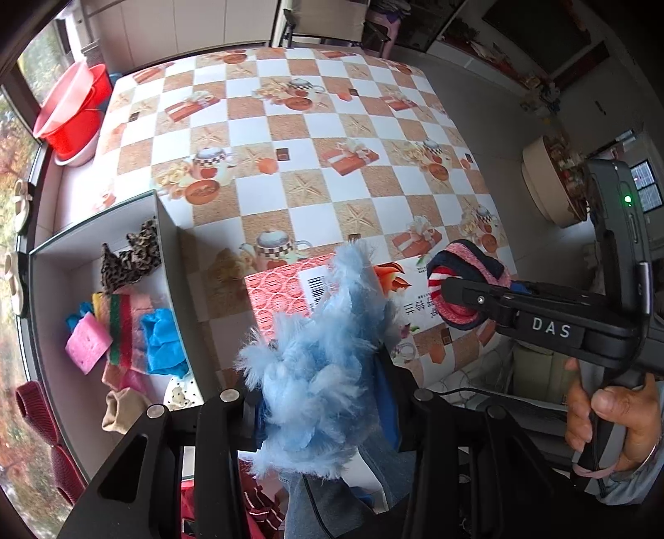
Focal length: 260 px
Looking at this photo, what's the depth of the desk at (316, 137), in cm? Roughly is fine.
37 centimetres.

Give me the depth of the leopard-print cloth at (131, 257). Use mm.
216 millimetres.

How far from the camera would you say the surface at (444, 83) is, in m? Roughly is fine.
1.41 metres.

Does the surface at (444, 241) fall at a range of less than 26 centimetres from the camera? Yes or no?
No.

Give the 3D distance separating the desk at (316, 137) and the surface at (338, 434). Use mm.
414 millimetres.

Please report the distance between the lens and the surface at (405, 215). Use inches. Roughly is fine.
15 inches.

